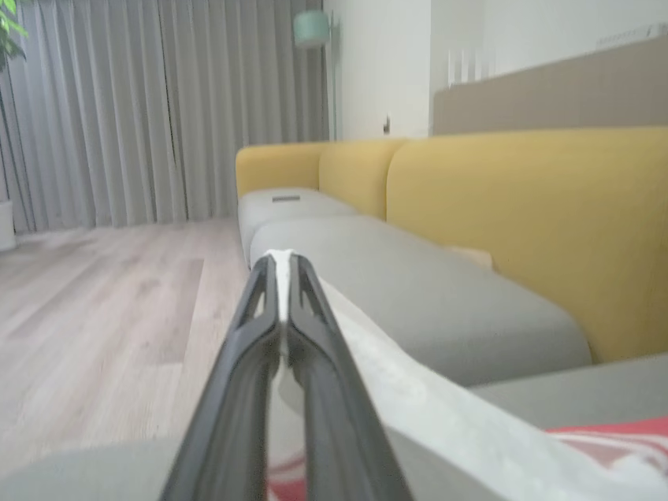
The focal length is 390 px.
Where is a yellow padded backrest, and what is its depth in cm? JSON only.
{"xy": [621, 218], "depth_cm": 66.0}
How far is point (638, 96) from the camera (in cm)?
89.7
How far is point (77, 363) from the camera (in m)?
1.269
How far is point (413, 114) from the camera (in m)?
2.025
